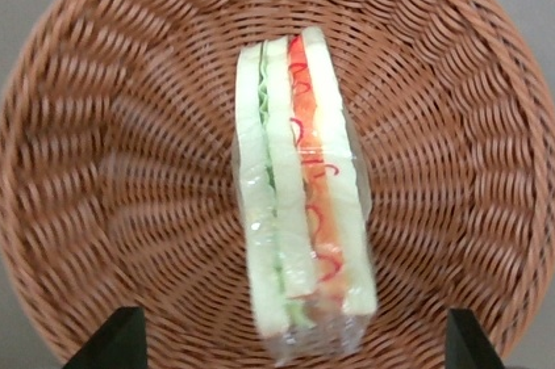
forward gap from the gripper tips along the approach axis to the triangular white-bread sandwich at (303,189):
48mm
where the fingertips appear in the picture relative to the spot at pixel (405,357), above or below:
above
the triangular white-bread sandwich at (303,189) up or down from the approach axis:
up
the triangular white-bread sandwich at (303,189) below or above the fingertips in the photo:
above
